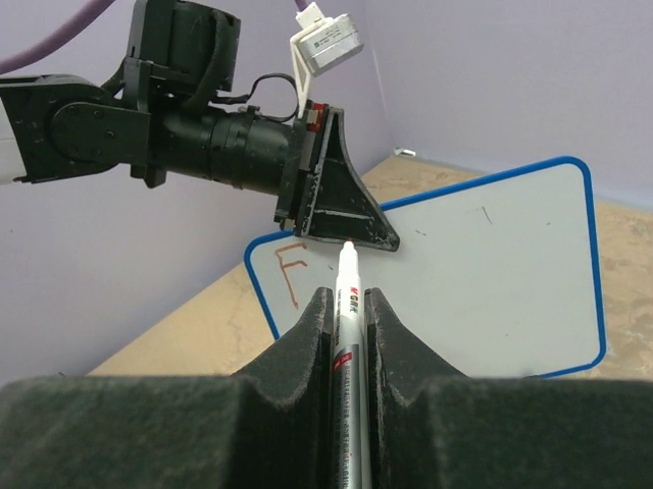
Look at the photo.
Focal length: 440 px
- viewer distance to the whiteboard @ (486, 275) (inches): 14.8
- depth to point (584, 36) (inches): 21.6
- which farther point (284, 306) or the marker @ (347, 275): point (284, 306)
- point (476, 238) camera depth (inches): 14.4
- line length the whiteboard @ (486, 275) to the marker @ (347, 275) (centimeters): 25.0
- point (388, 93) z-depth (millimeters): 882
